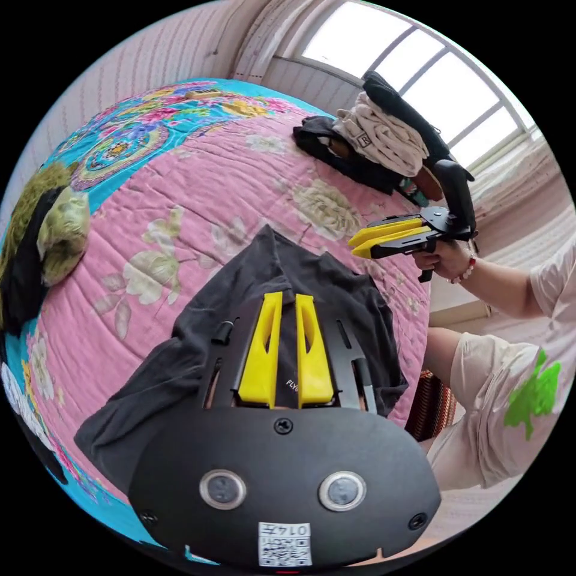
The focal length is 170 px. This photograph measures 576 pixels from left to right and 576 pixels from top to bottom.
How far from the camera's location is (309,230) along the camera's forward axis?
1.076 ft

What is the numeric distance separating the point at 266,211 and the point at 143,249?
22.2 centimetres

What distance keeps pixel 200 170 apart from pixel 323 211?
0.28 m

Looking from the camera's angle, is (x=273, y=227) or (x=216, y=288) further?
(x=273, y=227)

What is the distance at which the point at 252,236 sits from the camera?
27.2 centimetres

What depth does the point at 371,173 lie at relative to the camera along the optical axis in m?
0.44

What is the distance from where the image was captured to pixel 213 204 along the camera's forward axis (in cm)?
25.2

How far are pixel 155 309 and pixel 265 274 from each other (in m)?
0.17

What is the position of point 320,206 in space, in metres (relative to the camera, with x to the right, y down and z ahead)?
(0.068, -0.199, 0.356)

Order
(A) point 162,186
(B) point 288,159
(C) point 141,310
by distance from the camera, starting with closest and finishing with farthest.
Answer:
1. (C) point 141,310
2. (A) point 162,186
3. (B) point 288,159

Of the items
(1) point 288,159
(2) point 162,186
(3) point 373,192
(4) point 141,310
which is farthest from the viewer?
(3) point 373,192

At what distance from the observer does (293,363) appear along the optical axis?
224 millimetres

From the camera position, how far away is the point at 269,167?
324mm

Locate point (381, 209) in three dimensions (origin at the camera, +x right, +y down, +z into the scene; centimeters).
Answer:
(28.8, -26.3, 45.2)

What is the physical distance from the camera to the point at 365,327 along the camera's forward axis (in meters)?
0.29

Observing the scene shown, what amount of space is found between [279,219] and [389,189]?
500mm

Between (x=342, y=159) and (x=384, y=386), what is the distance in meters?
0.61

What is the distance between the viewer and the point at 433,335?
0.48 meters

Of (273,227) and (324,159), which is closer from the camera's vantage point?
(273,227)

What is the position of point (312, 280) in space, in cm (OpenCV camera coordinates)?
(3.7, -2.1, 28.5)

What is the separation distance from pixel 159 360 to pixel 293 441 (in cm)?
20.3

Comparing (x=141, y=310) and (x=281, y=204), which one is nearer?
(x=141, y=310)

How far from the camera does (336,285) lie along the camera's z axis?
11.86 inches
